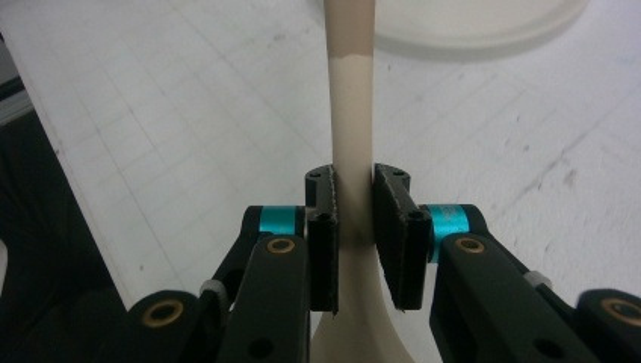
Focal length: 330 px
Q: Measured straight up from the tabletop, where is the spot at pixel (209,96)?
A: Around 0.0 cm
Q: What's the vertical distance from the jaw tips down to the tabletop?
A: Around 5.3 cm
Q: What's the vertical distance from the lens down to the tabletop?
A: Around 15.6 cm
